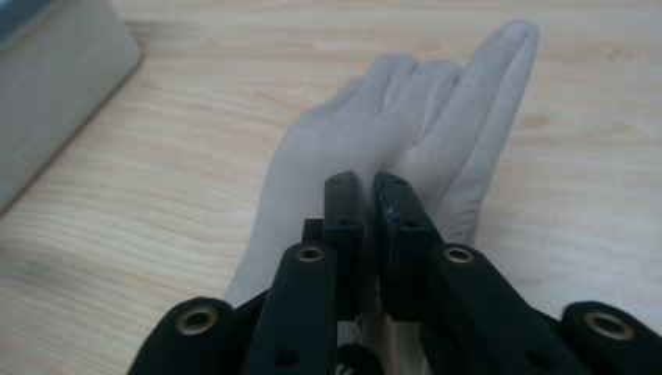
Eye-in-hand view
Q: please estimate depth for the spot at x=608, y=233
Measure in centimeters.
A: 14.7
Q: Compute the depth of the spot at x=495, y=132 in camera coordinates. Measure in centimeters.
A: 12.0
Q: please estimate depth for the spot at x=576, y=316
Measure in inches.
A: 2.3
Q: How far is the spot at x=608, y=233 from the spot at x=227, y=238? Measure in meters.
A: 0.183
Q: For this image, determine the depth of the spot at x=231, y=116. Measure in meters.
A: 0.241
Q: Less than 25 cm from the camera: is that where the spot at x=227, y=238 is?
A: yep
